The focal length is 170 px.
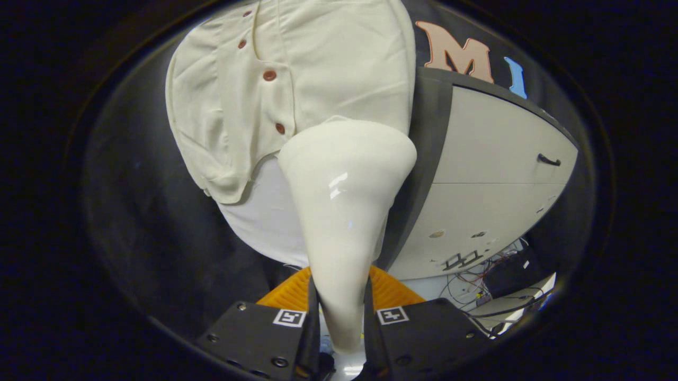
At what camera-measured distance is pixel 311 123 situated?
0.159m

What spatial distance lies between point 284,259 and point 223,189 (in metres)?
0.211

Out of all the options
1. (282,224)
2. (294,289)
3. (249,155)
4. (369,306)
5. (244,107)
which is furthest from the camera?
(282,224)

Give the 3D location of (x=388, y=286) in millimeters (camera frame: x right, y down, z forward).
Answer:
(29, 70, 94)

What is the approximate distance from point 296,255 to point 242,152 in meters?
0.244

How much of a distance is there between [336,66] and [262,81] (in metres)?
0.078

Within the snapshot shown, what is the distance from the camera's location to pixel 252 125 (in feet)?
0.508

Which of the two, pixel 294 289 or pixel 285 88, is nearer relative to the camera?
pixel 294 289

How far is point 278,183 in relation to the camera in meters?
0.213

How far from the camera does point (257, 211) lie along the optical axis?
9.76 inches

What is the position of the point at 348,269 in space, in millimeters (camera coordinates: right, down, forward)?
(3, 54, 96)

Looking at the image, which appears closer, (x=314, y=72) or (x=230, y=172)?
(x=314, y=72)

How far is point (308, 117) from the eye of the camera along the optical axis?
0.516 feet

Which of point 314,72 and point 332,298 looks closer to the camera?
point 332,298

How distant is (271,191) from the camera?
222 mm

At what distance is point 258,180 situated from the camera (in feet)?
0.692

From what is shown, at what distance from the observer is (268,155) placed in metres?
0.186

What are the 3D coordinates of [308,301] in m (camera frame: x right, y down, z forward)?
(-0.021, 0.074, 0.081)

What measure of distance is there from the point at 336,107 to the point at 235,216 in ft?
0.849

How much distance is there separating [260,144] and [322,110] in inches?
3.33

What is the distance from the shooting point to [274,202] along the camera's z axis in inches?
9.21

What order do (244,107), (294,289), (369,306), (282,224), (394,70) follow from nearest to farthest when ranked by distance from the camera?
(369,306), (294,289), (394,70), (244,107), (282,224)
